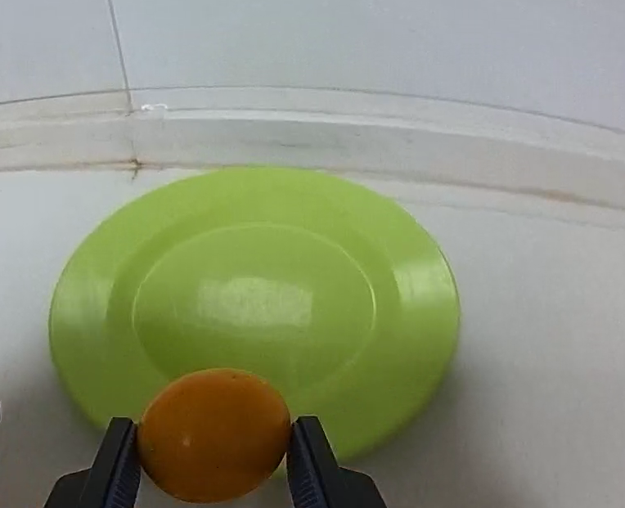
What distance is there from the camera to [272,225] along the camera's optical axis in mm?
319

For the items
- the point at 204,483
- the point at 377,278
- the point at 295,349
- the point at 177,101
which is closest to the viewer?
the point at 204,483

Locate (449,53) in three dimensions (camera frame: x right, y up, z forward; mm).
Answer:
(100, 139, 325)

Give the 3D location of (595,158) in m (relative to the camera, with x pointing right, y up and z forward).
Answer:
(0.225, 0.077, 0.348)

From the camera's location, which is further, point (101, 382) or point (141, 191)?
point (141, 191)

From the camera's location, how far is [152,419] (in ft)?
0.342

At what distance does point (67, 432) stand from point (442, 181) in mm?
306

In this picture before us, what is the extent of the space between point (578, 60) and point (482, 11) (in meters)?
0.082

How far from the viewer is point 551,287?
11.77 inches

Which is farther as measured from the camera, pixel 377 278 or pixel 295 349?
pixel 377 278

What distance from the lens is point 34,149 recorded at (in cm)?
37.8

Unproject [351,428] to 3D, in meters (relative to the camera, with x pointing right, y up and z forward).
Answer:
(0.018, -0.073, 0.205)

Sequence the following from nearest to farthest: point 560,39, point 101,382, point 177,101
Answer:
point 101,382
point 560,39
point 177,101

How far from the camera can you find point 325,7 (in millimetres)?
311

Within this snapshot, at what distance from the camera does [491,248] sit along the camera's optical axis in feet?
1.061

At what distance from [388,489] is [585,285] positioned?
19.7 cm

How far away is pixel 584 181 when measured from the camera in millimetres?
361

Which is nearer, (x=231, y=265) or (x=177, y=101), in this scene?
(x=231, y=265)

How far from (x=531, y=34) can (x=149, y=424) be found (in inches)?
13.42

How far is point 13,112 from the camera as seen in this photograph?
366mm

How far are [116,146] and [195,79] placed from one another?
86 millimetres

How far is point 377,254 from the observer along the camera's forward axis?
0.294 m

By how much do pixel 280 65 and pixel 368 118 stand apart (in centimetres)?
7.3
